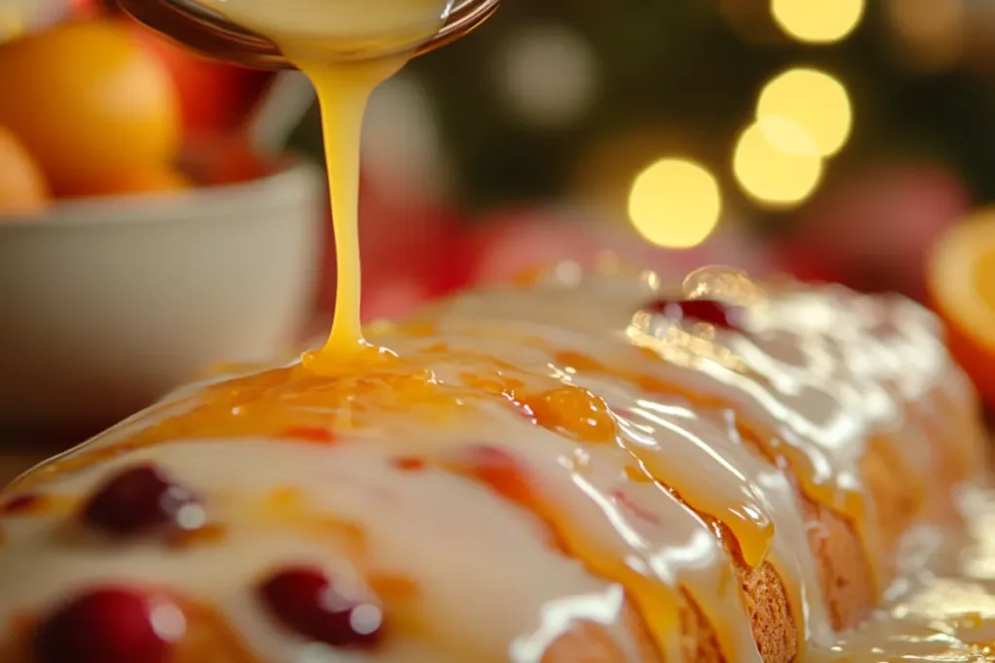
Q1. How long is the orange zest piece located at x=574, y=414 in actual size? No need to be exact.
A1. 1 cm

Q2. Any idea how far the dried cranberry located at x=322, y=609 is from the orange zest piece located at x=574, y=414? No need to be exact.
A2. 4 cm

